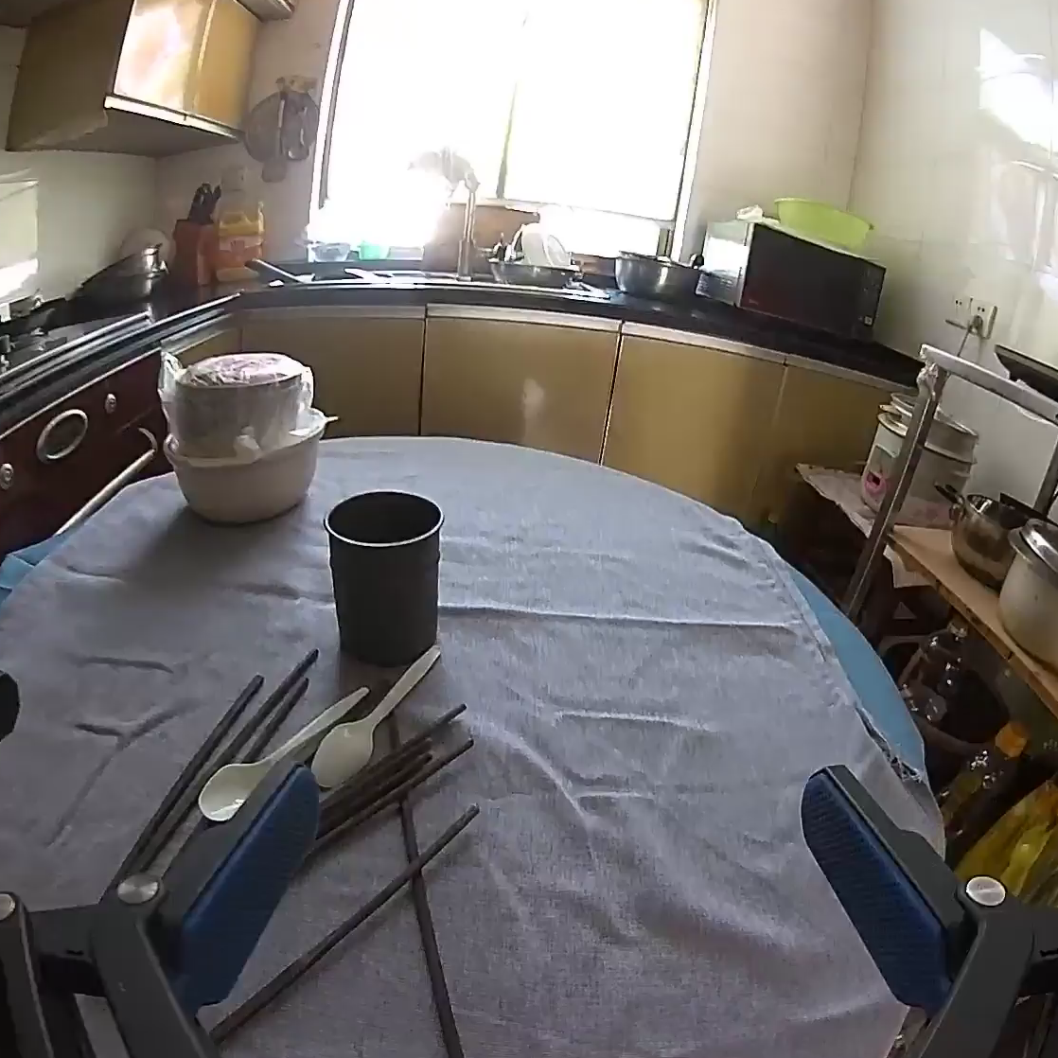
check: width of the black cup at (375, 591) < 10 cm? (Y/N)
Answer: Y.
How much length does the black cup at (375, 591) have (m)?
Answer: 0.126 m.
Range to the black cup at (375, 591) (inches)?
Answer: 14.5 in.
